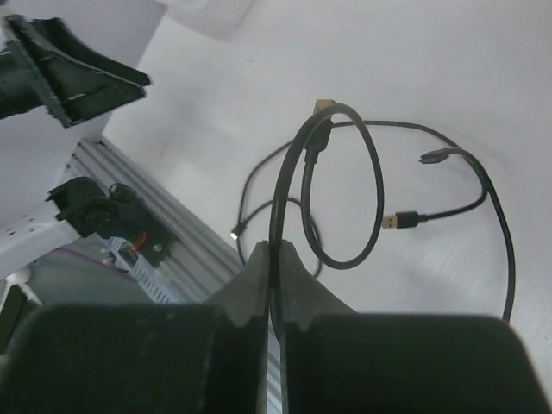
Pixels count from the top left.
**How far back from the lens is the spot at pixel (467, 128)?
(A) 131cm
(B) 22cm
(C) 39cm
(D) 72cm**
(C)

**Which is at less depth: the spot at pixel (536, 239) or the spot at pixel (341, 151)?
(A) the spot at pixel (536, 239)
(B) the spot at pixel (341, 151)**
(A)

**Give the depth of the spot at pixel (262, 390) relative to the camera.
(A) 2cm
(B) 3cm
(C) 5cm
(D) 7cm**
(D)

